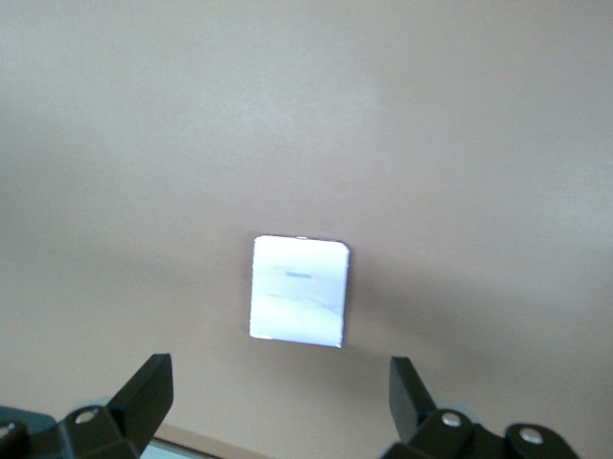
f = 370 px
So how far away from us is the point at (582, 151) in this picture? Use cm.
27.8 cm.
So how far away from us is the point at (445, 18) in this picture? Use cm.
27.6 cm.
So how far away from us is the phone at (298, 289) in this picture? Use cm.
29.1 cm.
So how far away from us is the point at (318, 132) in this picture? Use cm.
29.2 cm.
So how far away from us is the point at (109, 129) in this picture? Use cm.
30.5 cm.
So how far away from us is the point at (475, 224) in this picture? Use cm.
29.0 cm.
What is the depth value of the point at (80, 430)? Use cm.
10.0 cm.
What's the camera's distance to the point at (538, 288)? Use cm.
29.1 cm.
